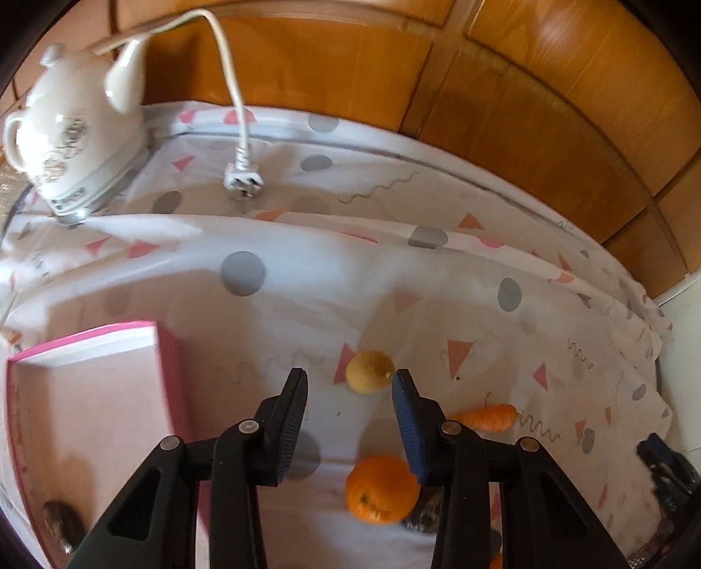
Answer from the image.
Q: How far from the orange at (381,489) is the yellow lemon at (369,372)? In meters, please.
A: about 0.065 m
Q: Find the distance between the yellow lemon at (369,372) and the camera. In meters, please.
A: about 0.146 m
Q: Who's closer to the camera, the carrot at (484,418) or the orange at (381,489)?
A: the orange
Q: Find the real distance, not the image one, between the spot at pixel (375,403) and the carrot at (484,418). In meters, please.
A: about 0.081 m
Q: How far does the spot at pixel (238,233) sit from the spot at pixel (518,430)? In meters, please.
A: about 0.259 m
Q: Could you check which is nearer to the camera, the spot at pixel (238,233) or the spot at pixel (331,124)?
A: the spot at pixel (238,233)
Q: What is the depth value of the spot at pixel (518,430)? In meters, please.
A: about 0.174 m
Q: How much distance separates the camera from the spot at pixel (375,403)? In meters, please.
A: about 0.160 m
